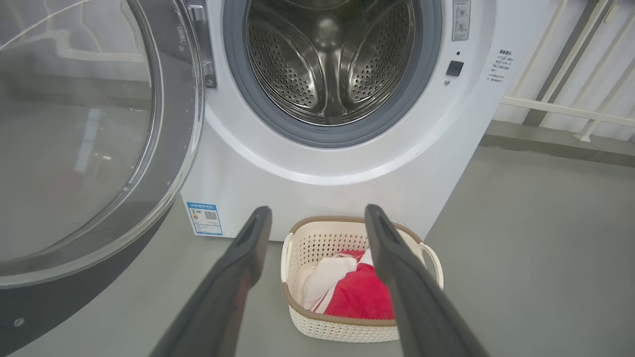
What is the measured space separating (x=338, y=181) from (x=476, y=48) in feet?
1.106

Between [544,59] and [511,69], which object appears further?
[544,59]

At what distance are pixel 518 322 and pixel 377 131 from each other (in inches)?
24.96

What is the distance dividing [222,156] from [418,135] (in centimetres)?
40.0

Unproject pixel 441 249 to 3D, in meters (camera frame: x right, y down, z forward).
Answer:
(0.390, 0.193, 0.747)

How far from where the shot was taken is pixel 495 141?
139.8 centimetres

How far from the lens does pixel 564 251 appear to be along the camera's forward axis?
0.875 metres

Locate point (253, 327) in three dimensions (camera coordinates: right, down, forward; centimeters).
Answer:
(-12.9, 27.7, 47.0)

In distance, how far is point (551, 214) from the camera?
106.1cm

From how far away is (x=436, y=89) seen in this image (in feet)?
1.366

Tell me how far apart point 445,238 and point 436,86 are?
1.822 ft

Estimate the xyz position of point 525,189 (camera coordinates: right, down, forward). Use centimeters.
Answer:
(104.0, 0.5, 116.2)

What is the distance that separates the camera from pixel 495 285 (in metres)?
0.680

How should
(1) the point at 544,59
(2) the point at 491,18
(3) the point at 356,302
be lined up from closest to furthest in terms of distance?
(2) the point at 491,18
(3) the point at 356,302
(1) the point at 544,59

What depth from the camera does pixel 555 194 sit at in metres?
1.205

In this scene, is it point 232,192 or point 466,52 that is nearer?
point 466,52

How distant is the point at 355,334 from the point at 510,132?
156.2 centimetres

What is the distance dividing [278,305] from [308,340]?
0.308 ft

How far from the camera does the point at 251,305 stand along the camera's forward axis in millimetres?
501

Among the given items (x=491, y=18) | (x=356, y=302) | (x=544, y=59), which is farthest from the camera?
(x=544, y=59)

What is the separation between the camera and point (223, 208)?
577 millimetres

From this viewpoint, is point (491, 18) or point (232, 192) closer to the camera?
point (491, 18)

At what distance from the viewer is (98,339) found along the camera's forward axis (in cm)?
40.0
